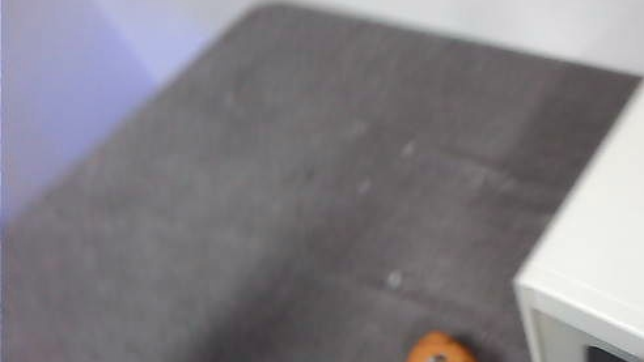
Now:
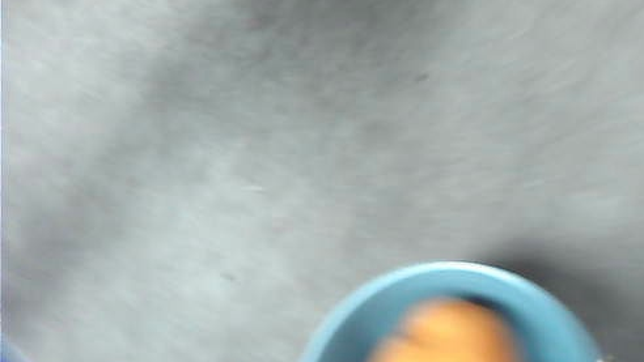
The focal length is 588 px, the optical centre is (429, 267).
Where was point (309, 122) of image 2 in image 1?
out of view
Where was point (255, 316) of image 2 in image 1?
out of view
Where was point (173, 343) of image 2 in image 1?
out of view
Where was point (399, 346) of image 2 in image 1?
out of view
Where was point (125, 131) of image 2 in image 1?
out of view
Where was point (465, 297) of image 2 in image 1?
out of view
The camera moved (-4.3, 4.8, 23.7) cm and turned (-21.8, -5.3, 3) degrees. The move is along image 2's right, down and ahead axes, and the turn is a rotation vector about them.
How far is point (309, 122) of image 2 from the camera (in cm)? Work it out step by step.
Same point in image 1: out of view, so can't triangulate
Estimated depth ~ 32.8 cm
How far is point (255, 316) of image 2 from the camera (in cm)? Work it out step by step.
Same point in image 1: out of view, so can't triangulate
Estimated depth ~ 31.4 cm
